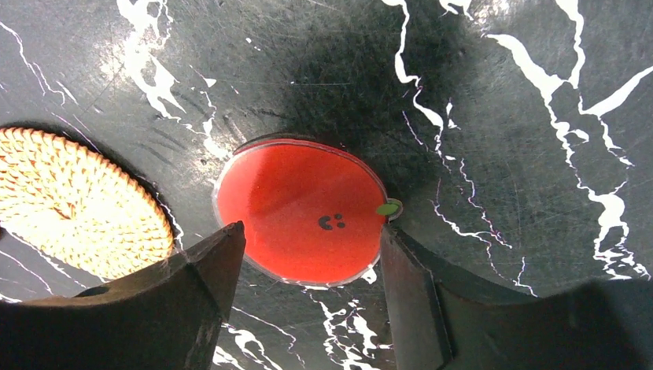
the surface at <428, 39> or the surface at <279, 211> nearer to camera
Format: JSON -> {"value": "surface at <428, 39>"}
the surface at <415, 146> or the surface at <282, 16> nearer to camera
Format: JSON -> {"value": "surface at <282, 16>"}
the surface at <371, 195> or the surface at <271, 40> nearer to camera
Format: JSON -> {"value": "surface at <271, 40>"}
distance from the surface at <357, 108> to the surface at <282, 16>, in centimeters? Format: JSON -> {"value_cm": 3.8}
How far away does the surface at <357, 108> sit from the point where this was shot, in centimeters? Format: JSON -> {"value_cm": 12.1}
Between the surface at <415, 146> and the surface at <428, 39>, what's the distance, in centimeters? Format: JSON -> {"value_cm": 3.7}
